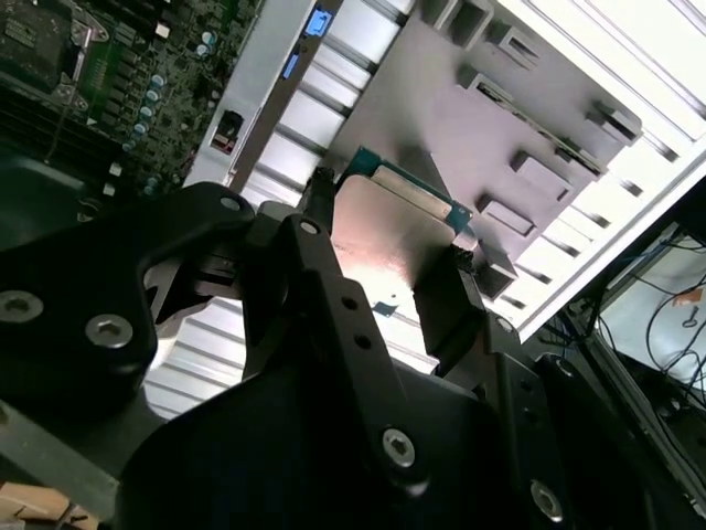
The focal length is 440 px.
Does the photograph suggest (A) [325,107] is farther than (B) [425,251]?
Yes

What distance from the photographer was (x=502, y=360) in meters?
0.098

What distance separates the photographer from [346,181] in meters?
0.135

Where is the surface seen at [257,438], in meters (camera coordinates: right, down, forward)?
(-0.013, 0.025, 0.063)

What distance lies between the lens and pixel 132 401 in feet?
0.216

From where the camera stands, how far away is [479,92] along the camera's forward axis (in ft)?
1.084

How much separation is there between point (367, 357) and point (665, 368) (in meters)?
1.975

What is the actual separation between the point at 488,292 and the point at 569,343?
3.165 feet

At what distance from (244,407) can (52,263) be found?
0.126ft

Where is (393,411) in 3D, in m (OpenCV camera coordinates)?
(0.006, 0.023, 0.067)

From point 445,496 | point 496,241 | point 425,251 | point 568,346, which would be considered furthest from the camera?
point 568,346

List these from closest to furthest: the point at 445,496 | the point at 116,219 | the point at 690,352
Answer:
the point at 445,496 → the point at 116,219 → the point at 690,352

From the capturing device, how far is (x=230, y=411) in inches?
2.54

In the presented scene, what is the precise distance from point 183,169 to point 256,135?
6.8 cm

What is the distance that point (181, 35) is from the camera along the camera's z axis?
30.5 cm

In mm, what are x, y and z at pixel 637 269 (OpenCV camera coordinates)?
(888, 22, 1347)

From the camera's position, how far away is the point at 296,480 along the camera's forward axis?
0.060 m

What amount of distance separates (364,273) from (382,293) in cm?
1.1

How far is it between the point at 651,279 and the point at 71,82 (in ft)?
5.161

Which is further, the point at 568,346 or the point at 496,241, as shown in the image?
the point at 568,346

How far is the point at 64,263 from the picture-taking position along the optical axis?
7.0cm

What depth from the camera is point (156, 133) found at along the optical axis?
0.344 meters
